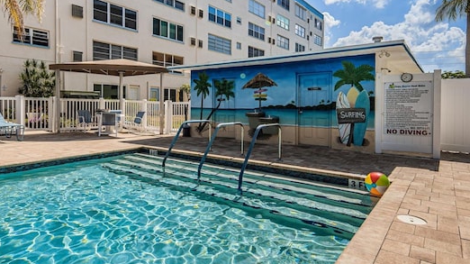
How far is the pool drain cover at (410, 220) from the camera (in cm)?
320.5
